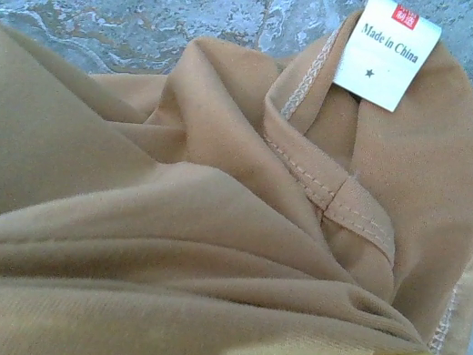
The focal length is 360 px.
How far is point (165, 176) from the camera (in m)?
0.092
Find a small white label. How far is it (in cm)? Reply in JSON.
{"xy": [391, 41], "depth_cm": 11.5}
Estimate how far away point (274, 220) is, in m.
0.086
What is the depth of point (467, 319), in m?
0.116
